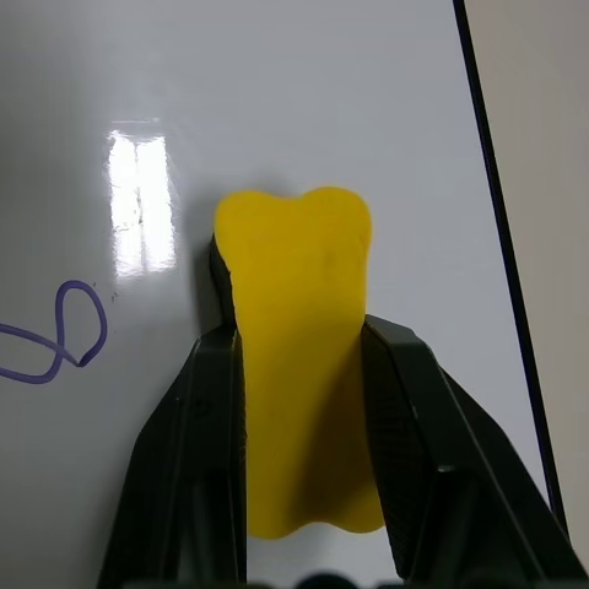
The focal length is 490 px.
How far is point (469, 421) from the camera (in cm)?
6.8
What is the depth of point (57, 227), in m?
0.105
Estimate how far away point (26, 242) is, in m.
0.102
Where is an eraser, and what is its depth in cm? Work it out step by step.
Position in the image: (297, 356)
Edge pixels: (291, 198), (307, 524)
Size in the image = sqrt((307 - 291)**2 + (524 - 198)**2) = 326 px
Actual size ~ 6.3 cm
Distance = focal length * actual size / size in the image = 490 * 6.3 / 326 = 9.5 cm
